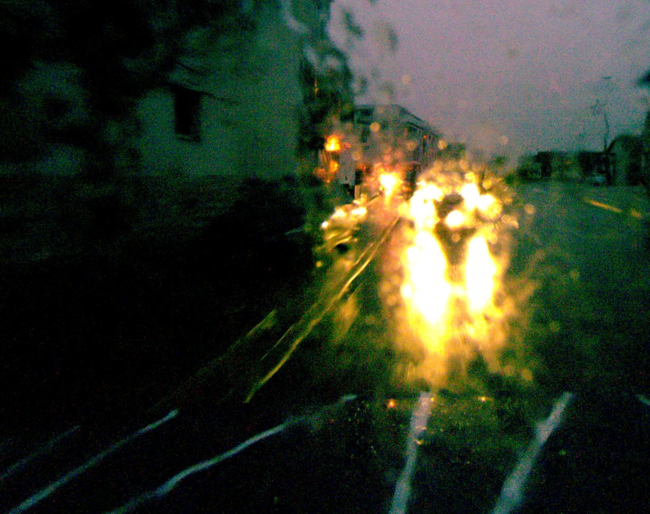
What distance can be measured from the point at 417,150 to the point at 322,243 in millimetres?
59626

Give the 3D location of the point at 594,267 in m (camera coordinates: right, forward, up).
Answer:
(4.57, 6.49, -0.27)

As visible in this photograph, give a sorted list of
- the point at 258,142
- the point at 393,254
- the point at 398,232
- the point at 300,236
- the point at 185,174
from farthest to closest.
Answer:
the point at 258,142, the point at 398,232, the point at 185,174, the point at 393,254, the point at 300,236

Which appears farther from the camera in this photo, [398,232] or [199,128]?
[398,232]

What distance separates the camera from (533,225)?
11.8 metres

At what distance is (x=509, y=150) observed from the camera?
1918 cm

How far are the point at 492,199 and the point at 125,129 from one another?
16328 mm

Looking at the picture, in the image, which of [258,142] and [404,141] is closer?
[258,142]

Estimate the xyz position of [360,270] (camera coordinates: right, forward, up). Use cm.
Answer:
(67, 777, -24)

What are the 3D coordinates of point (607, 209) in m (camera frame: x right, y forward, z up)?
(10.86, 14.31, 1.60)

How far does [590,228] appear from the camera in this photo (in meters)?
10.7

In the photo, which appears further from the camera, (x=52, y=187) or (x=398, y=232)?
(x=398, y=232)

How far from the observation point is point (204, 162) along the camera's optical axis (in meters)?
10.7

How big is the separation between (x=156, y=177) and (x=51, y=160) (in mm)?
2178

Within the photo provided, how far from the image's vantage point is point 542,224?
12.1 meters

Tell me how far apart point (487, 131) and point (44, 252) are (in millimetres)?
18110

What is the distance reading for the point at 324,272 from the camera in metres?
7.62

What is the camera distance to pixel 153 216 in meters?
9.42

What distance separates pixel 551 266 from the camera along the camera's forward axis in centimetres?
682

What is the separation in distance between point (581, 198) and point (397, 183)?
64.8 feet

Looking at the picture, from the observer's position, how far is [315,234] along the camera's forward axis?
6963 mm

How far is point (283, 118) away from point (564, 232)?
11.0 m

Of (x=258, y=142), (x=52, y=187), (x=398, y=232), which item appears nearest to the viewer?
(x=52, y=187)
